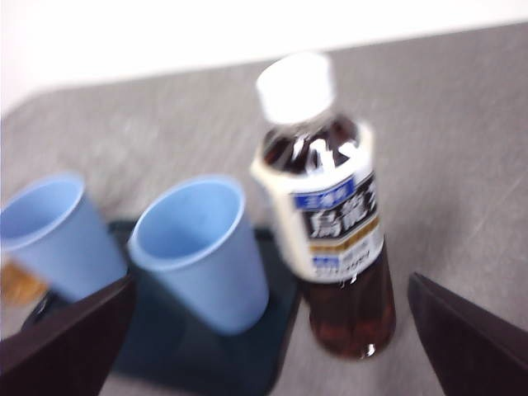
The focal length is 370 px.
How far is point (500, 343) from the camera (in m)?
0.079
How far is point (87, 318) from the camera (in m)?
0.096
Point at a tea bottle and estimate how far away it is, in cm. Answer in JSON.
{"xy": [330, 214], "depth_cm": 17.4}
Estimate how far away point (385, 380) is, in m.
0.253
